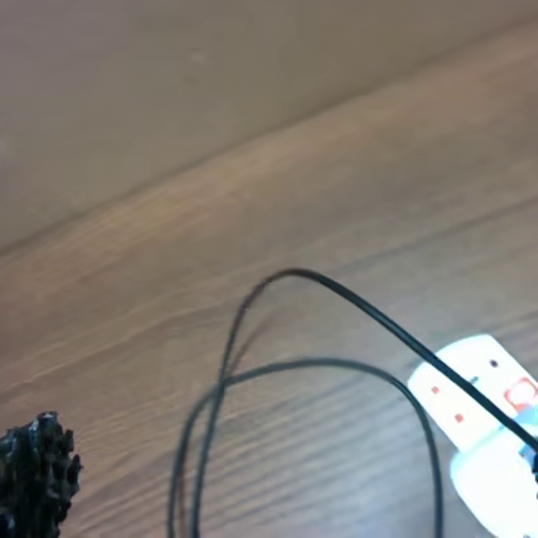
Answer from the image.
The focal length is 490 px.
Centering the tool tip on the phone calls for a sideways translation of 3.7 in to the right.
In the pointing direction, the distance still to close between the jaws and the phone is 4.7 in.
